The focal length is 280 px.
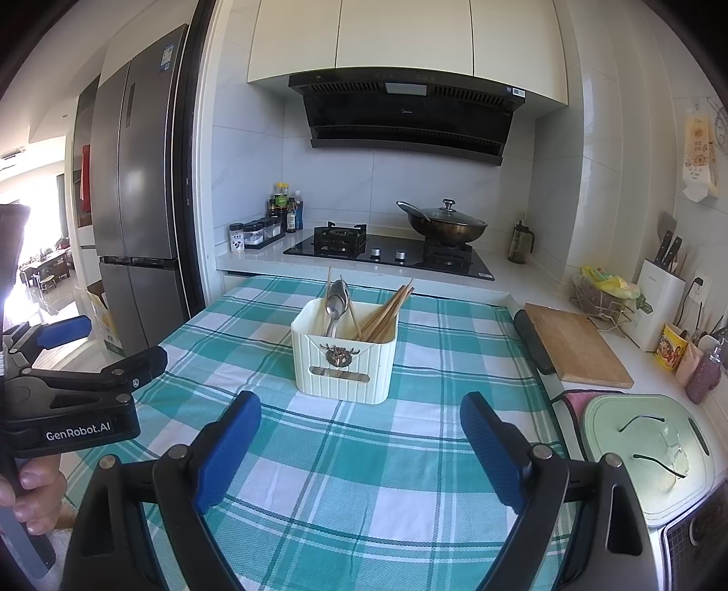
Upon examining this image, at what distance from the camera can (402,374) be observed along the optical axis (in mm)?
521

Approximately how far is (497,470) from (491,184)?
4.475 feet

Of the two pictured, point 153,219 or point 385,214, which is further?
point 385,214

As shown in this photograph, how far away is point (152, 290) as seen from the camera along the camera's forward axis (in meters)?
1.016

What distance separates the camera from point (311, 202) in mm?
1338

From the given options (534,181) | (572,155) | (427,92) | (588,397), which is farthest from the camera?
(534,181)

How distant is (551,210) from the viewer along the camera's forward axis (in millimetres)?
861

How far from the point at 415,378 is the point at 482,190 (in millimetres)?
1060

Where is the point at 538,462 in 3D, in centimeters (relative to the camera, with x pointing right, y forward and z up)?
(5.8, 6.7, -4.8)

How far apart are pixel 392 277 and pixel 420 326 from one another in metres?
0.214

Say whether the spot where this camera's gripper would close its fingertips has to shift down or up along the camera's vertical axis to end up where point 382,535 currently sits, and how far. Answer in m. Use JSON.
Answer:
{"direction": "down", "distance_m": 0.221}

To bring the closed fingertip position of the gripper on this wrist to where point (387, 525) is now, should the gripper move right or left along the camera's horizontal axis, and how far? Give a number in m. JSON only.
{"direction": "right", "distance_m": 0.033}

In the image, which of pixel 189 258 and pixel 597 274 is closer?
pixel 597 274

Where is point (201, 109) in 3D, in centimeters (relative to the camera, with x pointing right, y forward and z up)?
(-52.1, 62.2, 67.5)

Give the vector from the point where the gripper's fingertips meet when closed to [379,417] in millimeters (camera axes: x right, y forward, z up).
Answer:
(30, 296, -128)

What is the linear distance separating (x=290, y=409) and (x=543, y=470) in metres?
0.415

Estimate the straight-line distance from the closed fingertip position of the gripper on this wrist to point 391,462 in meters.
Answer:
0.280

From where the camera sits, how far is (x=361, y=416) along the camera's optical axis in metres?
0.425

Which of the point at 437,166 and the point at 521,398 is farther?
the point at 437,166

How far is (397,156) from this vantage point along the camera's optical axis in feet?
3.809

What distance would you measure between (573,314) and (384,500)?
27.49 inches

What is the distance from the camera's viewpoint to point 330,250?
1029 mm

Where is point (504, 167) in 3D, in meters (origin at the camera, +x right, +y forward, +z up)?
(0.688, 1.062, 0.700)

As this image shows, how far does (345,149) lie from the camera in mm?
1189

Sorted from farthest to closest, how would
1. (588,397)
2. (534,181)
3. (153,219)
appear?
(534,181)
(153,219)
(588,397)

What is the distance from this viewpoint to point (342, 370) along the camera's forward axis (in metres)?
0.421

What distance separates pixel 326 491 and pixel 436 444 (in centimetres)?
17.5
